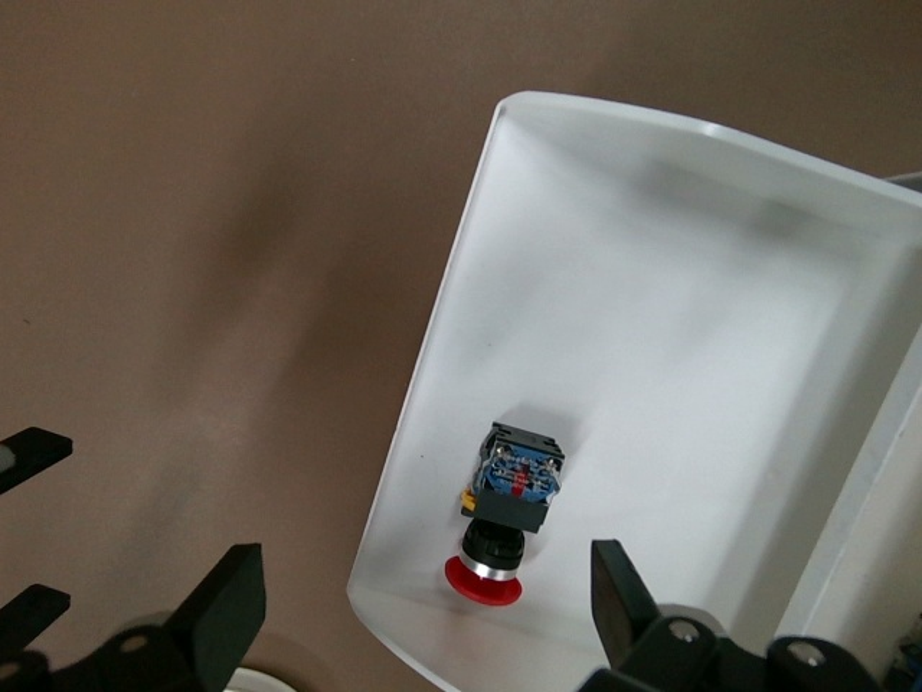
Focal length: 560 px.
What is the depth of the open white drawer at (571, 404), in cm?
28.1
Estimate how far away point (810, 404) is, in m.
0.28
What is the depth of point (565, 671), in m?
0.29
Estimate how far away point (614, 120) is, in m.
0.21
